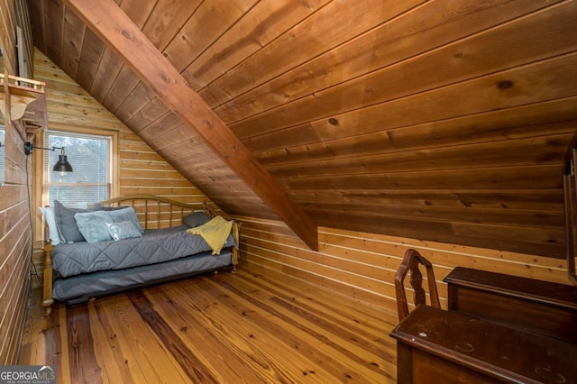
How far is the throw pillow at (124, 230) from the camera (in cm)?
308.8
